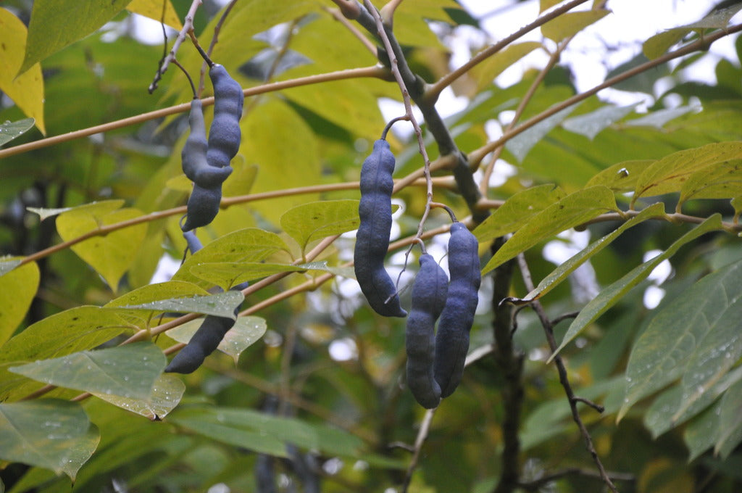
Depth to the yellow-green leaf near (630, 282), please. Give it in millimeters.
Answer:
Roughly 572 millimeters.
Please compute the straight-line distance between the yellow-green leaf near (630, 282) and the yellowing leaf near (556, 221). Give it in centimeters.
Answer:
Roughly 6.2 centimeters.
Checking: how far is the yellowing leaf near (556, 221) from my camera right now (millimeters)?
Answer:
Roughly 614 millimeters.
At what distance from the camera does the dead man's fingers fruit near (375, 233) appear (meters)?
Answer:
Roughly 0.558 meters.
